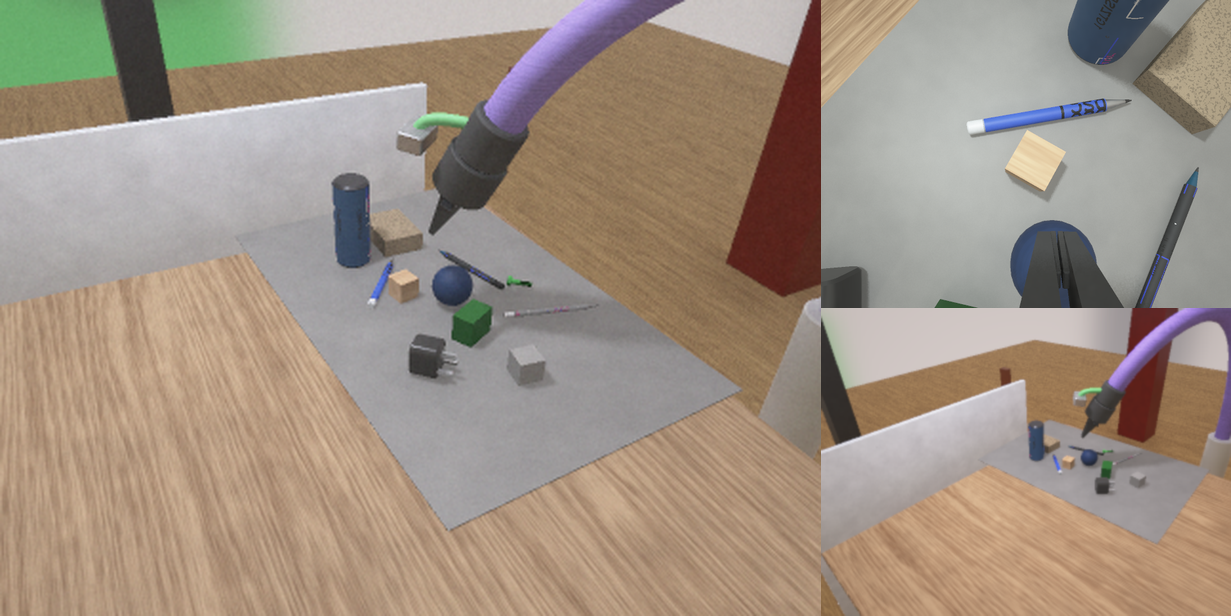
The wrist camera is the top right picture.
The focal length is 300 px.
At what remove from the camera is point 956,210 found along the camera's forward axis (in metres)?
0.226

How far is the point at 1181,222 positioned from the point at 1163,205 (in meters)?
0.018

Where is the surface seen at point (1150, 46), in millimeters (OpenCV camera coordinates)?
(106, -91, 254)

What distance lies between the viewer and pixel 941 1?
24.8cm

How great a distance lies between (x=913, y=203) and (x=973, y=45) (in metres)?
0.134

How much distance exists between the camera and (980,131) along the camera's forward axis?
0.227 meters

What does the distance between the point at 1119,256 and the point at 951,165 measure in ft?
0.480

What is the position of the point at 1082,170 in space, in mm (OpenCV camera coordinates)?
(44, 13, 236)

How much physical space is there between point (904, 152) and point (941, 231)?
0.066 m

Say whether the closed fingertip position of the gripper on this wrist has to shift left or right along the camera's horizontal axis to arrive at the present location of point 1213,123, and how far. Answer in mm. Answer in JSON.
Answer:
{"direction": "right", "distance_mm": 123}

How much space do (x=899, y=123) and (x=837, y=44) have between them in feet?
0.274

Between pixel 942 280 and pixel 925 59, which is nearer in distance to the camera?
pixel 942 280

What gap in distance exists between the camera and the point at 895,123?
0.232 meters

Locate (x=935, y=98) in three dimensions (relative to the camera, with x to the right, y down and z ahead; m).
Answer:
(-0.072, -0.044, 0.237)

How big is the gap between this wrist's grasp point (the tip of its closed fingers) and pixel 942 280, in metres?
0.138

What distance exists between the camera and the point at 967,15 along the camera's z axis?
0.812 feet

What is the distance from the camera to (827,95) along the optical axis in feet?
0.768

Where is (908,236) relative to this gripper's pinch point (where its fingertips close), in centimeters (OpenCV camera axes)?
(-9.9, 2.8, 10.3)

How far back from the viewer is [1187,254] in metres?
0.232

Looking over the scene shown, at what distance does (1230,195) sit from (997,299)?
0.656 ft

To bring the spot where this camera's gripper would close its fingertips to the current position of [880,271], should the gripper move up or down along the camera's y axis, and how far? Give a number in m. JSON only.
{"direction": "down", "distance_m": 0.052}

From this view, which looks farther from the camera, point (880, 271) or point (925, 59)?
point (925, 59)

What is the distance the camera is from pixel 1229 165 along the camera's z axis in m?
0.244

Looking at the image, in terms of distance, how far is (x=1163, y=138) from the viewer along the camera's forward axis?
0.243 meters
